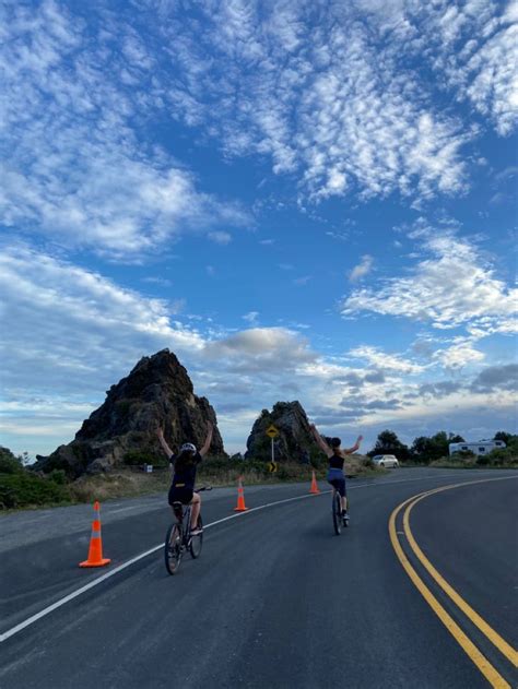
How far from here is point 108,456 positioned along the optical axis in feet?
151

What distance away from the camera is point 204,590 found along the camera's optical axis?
25.6 ft

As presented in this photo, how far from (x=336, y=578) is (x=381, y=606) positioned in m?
1.56

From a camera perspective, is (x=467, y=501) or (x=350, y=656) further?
(x=467, y=501)

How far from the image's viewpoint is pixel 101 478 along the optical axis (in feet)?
108

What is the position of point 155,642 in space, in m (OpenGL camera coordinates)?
(-0.97, -2.79, -5.68)

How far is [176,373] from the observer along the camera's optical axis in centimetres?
6228

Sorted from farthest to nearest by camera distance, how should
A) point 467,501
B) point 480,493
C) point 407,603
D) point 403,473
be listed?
point 403,473 > point 480,493 > point 467,501 > point 407,603

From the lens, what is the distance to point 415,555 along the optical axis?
10156 millimetres

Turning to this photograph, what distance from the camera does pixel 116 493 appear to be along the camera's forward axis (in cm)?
2762

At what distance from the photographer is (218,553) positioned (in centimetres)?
1066

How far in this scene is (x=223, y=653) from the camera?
5383 mm

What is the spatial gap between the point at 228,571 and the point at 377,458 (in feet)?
194

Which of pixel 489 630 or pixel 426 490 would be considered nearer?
pixel 489 630

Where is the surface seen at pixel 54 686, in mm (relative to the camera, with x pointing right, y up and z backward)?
(-1601, -2672, -4742)

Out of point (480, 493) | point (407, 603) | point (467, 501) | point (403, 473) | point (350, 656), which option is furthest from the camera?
point (403, 473)

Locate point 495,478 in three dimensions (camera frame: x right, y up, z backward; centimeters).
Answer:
(1395, -792, -3578)

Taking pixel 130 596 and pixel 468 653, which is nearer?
pixel 468 653

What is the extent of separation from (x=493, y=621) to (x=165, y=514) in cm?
1242

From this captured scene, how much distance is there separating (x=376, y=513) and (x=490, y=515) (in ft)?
9.93

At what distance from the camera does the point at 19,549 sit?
1138 cm

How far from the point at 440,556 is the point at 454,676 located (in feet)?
18.4

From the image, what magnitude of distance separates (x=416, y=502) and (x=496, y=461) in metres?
46.0
